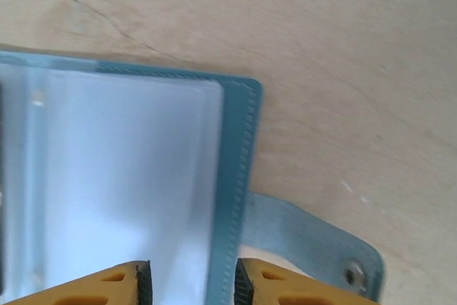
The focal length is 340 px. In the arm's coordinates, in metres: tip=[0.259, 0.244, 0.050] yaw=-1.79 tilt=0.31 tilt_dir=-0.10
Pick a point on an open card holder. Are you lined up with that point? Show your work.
Open card holder: at (243, 165)
Going straight down, the gripper lands at: (197, 230)
Gap right in the image ≈ 0.016 m
Gap up in the image ≈ 0.024 m
Image right, in the arm's axes = (cos(yaw), sin(yaw)) = (cos(-1.79), sin(-1.79)) = (-0.217, -0.976)
Image up, in the arm's axes = (-sin(yaw), cos(yaw)) = (0.976, -0.217)
Move = gap right × image right + gap up × image up = 0.016 × (-0.217, -0.976) + 0.024 × (0.976, -0.217) = (0.020, -0.021) m
New position = tip + move = (0.259, 0.244) + (0.020, -0.021) = (0.279, 0.223) m
Length of the move = √(0.020² + (-0.021)²) = 0.029 m
Lined up (within 0.02 m)? 0.029 ≥ 0.02, so no
